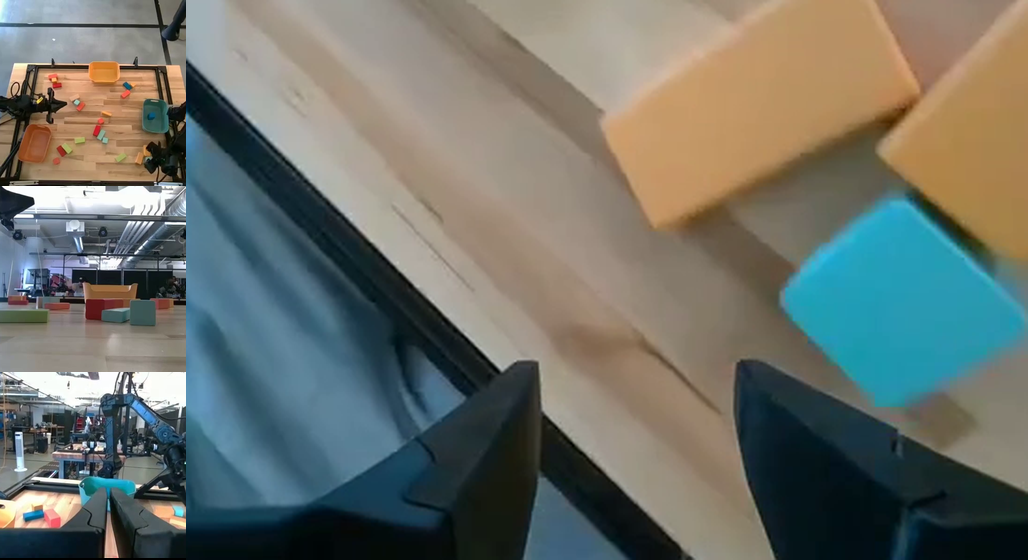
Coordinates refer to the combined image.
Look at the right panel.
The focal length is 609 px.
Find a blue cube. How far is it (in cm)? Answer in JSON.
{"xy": [905, 303], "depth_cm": 11.3}
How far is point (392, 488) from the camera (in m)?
0.063
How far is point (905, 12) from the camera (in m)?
0.117
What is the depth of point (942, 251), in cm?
10.7
